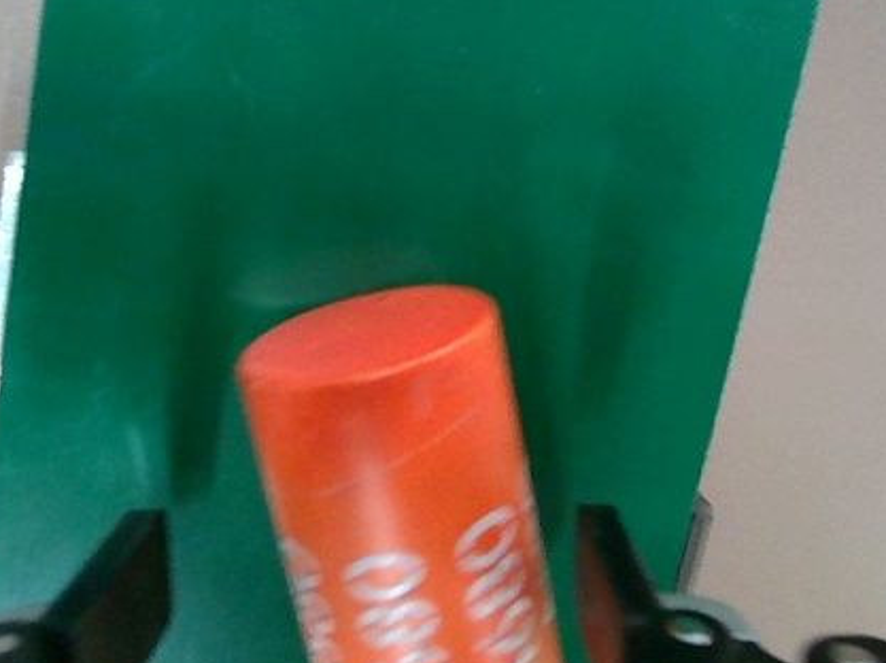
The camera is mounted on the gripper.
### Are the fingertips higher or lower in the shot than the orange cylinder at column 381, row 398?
Lower.

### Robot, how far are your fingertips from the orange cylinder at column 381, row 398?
About 2.1 inches.

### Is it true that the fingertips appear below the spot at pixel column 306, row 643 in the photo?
No.

